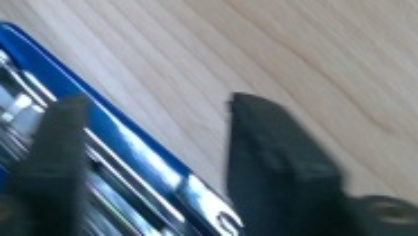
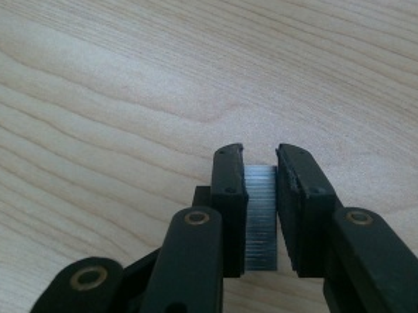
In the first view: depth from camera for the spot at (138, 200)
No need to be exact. approx. 13 centimetres
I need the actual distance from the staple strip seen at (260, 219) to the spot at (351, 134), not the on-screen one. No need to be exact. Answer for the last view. approx. 6 centimetres
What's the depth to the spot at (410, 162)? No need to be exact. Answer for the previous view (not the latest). approx. 18 centimetres
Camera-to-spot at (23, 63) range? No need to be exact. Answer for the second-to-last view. approx. 14 centimetres
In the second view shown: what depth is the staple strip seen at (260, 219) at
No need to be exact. approx. 9 centimetres
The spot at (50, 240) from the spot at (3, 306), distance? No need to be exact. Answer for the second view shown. approx. 3 centimetres
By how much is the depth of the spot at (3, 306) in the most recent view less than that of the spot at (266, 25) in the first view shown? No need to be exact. 6 centimetres
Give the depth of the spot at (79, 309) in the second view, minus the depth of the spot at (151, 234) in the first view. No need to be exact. -8 centimetres
